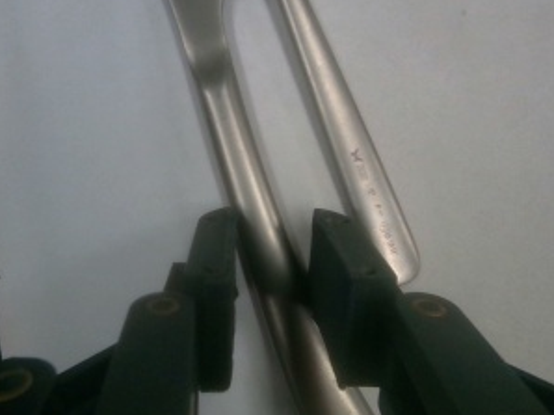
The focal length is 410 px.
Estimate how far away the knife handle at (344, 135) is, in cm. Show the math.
True size ≈ 1.0 cm
Endpoints: (331, 141), (365, 126)
Size in pixels = √((365 − 331)² + (141 − 126)²) = 37 px
Distance from the camera = focal length × true size ÷ size in pixels = 410 × 1.0 ÷ 37 = 11.1 cm
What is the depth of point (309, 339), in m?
0.09
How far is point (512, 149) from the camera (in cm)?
11.4
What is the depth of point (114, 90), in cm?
11.3
